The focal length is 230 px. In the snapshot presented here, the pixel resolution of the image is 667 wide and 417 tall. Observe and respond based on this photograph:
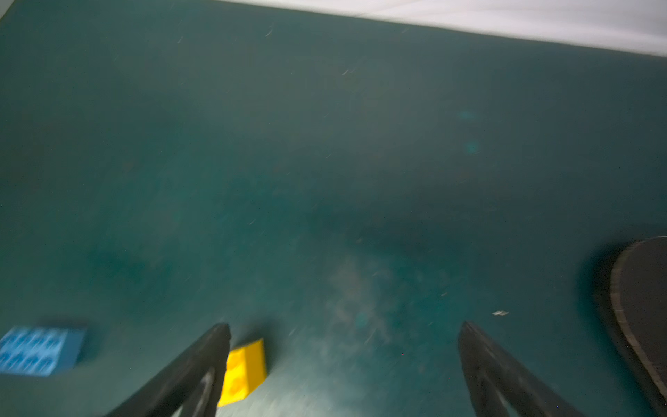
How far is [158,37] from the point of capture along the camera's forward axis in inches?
15.71

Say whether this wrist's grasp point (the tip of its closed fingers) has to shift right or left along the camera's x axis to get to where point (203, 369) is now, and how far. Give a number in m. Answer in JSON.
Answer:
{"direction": "left", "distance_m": 0.050}

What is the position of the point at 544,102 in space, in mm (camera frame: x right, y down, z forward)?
(260, -121, 293)

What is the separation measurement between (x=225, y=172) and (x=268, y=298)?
0.519 feet

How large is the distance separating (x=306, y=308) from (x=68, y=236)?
0.313 m

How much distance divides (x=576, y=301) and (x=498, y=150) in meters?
0.160

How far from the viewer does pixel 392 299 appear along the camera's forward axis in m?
0.236

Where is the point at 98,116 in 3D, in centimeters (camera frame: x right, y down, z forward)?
(-36.1, -12.5, 35.3)

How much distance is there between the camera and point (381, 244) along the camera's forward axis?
25.5 cm

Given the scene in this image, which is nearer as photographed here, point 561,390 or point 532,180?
point 561,390

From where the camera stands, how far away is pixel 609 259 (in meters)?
0.228

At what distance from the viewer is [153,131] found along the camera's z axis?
0.334 metres

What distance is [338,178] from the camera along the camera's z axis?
28.5cm

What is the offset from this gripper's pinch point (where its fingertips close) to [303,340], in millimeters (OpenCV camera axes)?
(-34, 73, 135)

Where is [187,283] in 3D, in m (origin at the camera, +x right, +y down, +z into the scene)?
(-0.165, 0.080, 0.259)

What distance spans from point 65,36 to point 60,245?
1.276 ft

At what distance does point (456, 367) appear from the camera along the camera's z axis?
21.3 cm

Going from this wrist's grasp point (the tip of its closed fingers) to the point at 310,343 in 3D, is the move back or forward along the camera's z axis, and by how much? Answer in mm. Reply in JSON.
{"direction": "forward", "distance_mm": 134}

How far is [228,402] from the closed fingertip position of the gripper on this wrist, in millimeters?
160

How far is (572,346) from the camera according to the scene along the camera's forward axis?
211 millimetres

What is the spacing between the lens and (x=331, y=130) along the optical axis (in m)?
0.308

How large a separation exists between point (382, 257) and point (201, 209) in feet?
0.732

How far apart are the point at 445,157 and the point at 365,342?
21.2cm

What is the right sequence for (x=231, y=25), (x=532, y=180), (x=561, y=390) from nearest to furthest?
(x=561, y=390) → (x=532, y=180) → (x=231, y=25)

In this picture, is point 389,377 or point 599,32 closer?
point 389,377

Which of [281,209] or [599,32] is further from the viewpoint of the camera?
[599,32]

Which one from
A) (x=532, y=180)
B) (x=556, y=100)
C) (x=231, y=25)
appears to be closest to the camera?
(x=532, y=180)
